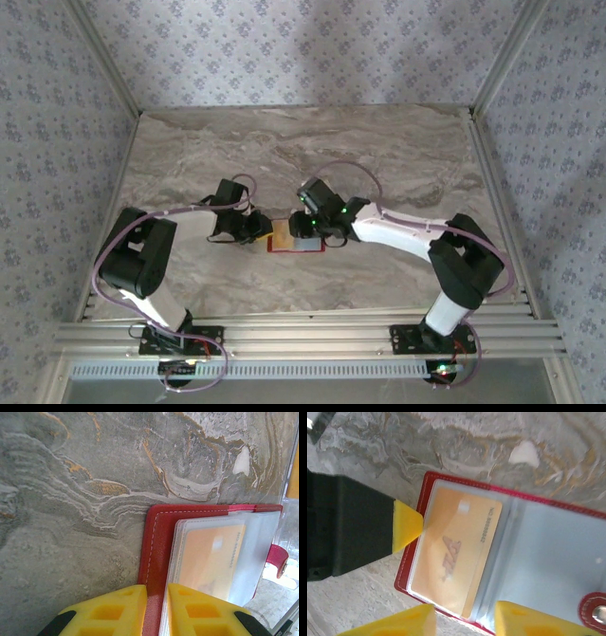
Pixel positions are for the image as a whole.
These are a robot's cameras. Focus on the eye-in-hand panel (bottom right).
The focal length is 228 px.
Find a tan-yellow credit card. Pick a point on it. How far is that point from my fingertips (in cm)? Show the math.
Where the fingertips would meet: at (465, 613), depth: about 9.3 cm
Tan-yellow credit card: at (453, 548), depth: about 16.7 cm
Ahead = object depth - fingertip depth = 16.7 - 9.3 = 7.4 cm
Right of the fingertips: about -0.8 cm
Down from the fingertips: about -2.0 cm
Straight-line distance = sqrt(ahead^2 + right^2 + down^2) = sqrt(7.4^2 + (-0.8)^2 + (-2.0)^2) = 7.7 cm
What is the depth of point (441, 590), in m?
0.17
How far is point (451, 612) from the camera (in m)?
0.17
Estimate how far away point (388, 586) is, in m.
0.20
